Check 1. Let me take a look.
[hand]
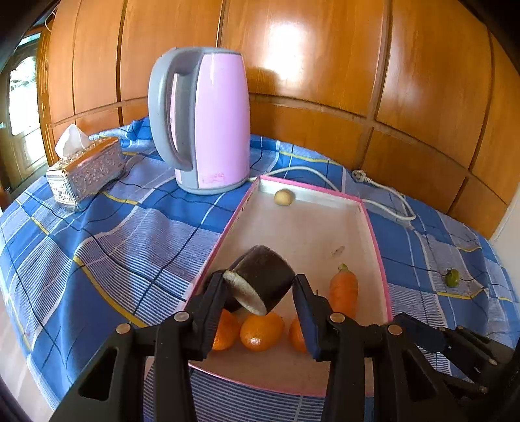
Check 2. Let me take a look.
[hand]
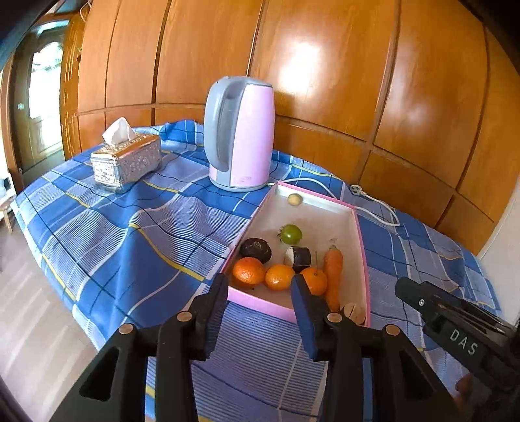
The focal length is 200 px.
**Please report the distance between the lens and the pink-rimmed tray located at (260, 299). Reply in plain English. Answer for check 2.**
Looking through the camera, the pink-rimmed tray located at (260, 299) is about 0.196 m away.

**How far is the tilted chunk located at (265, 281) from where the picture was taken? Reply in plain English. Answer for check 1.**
The tilted chunk located at (265, 281) lies at roughly 0.098 m from the camera.

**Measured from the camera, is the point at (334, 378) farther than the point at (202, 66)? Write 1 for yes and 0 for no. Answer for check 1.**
0

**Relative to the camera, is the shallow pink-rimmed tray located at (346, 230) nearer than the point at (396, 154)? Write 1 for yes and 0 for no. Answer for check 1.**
1

